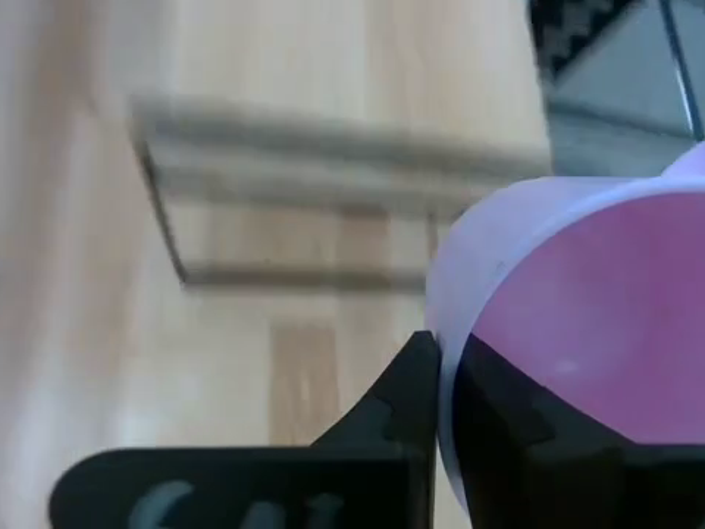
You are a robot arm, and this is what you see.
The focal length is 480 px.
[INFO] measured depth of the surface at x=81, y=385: 0.298 metres.
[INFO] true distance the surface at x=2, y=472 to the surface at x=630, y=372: 0.320 metres.
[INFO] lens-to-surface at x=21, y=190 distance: 0.324 metres.
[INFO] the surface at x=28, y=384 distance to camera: 0.292 metres.
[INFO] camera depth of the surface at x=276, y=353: 0.332 metres.
